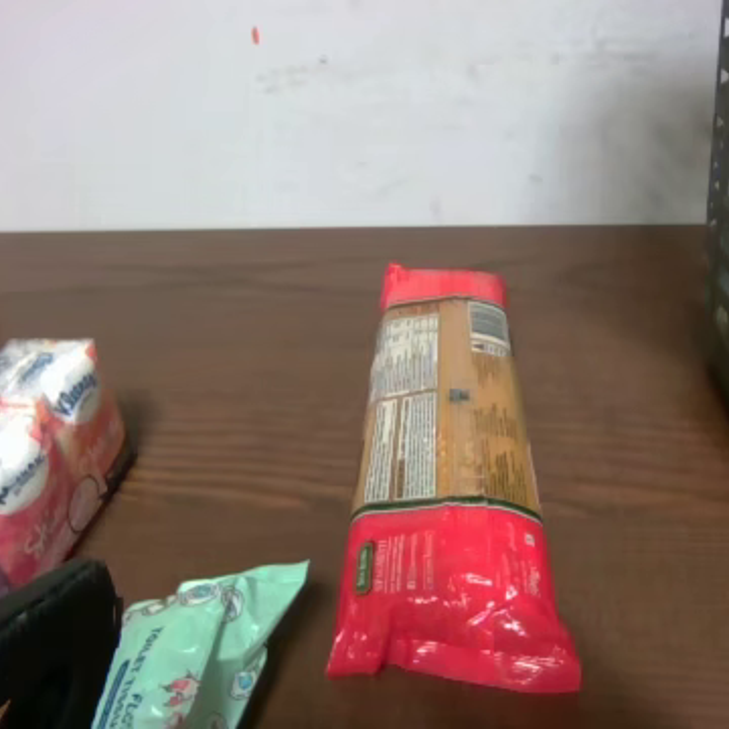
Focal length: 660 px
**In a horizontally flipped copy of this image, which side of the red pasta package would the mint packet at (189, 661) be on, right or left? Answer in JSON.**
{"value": "right"}

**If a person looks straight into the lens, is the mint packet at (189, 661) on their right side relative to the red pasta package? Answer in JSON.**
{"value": "yes"}

